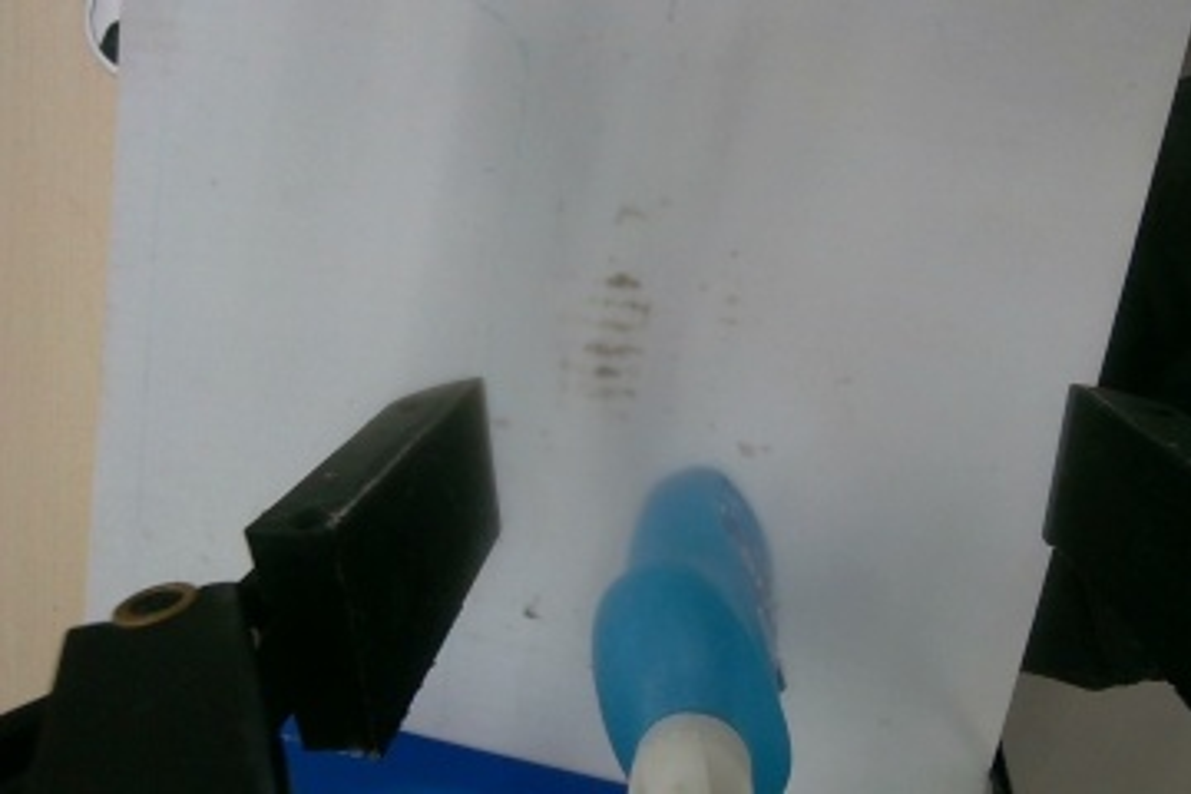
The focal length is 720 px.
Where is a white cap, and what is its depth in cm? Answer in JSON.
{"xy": [693, 755], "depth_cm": 18.4}
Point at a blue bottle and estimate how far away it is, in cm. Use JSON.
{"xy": [683, 620], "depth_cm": 21.4}
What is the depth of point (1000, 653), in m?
0.370
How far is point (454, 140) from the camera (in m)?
0.350
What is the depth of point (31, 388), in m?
0.379
